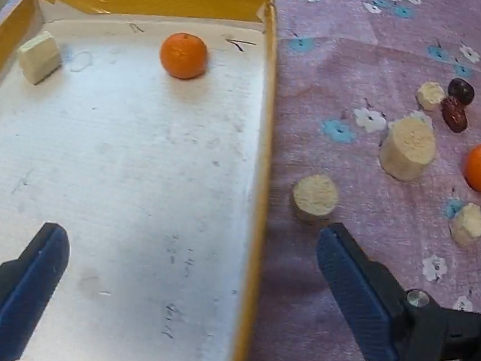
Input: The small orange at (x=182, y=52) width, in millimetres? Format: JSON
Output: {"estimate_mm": 35}
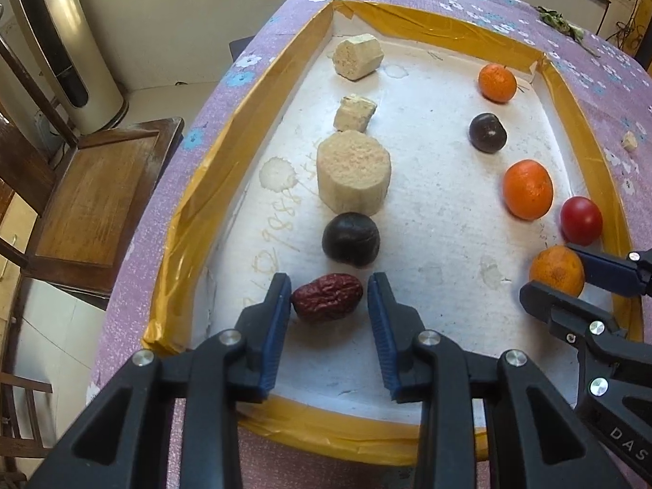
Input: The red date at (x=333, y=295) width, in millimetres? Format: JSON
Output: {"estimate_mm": 19}
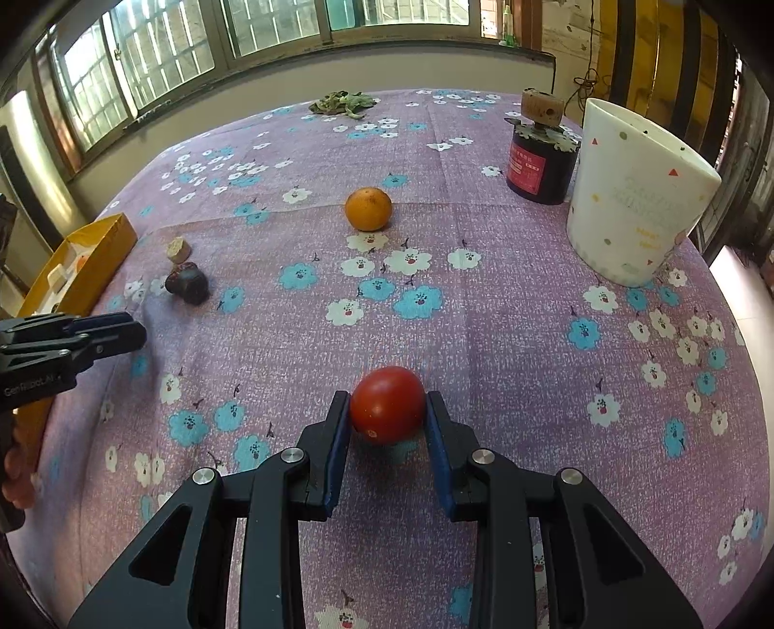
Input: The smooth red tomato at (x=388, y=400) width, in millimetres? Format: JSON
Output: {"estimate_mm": 28}
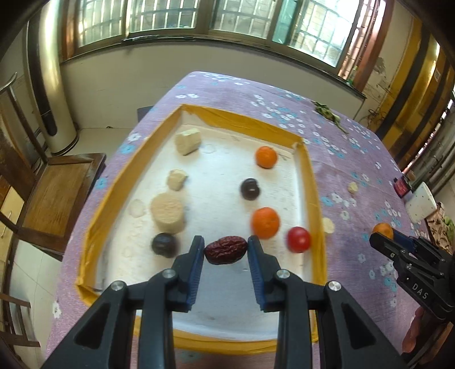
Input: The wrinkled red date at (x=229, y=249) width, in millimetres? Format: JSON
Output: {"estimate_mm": 19}
